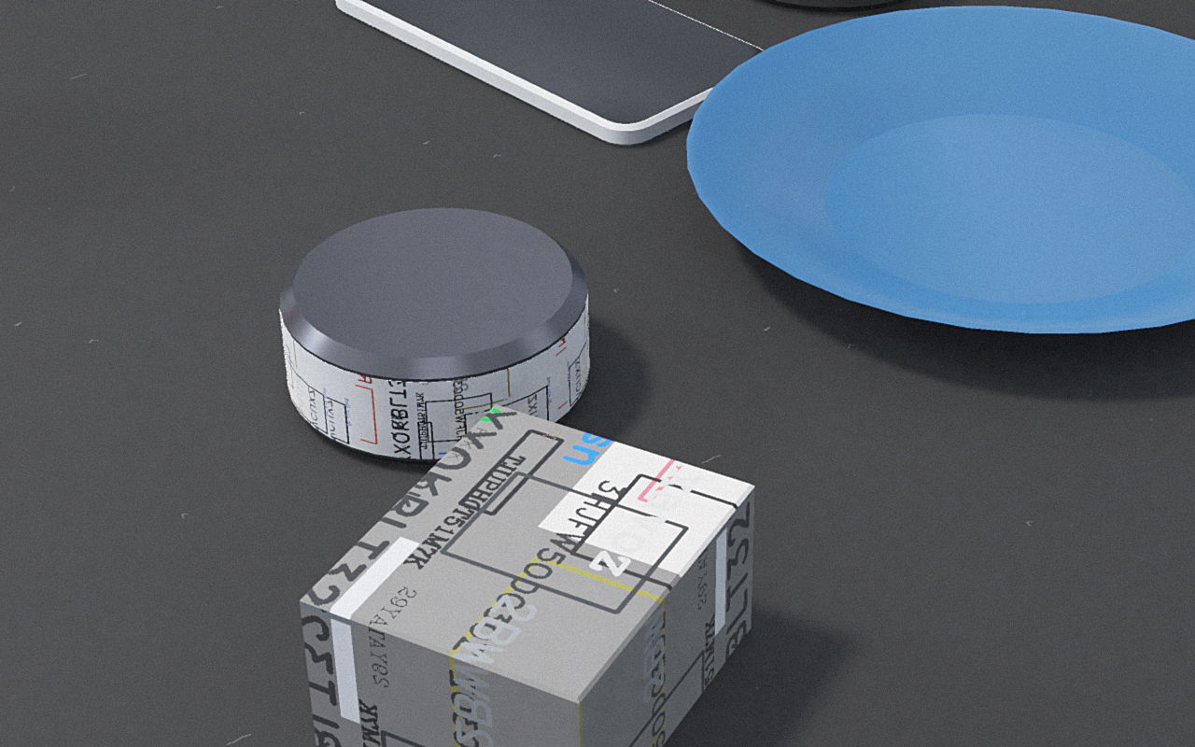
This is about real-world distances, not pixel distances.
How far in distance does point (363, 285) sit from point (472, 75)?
19.2 centimetres

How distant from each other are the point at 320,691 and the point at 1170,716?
198 millimetres

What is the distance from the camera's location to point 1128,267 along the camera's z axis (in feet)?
2.305

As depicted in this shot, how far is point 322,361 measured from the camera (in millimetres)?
622

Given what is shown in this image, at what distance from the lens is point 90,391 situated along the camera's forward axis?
26.18 inches

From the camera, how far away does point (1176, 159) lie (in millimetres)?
753

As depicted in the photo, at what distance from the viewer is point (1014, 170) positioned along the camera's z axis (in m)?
0.752

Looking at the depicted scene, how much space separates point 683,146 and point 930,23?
99mm

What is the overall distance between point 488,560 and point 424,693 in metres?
0.034

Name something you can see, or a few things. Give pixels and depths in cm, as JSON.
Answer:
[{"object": "can", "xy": [432, 330], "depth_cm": 62.5}]

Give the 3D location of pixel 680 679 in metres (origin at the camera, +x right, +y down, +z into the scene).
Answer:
(0.019, 0.071, 0.541)

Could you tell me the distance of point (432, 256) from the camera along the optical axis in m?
0.656

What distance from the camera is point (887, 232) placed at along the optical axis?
2.366ft

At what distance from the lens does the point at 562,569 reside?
52.5 cm

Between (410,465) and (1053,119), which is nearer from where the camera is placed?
(410,465)

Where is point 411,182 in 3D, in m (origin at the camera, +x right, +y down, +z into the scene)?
(-0.060, -0.062, 0.759)

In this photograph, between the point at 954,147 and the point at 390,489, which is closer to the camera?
the point at 390,489
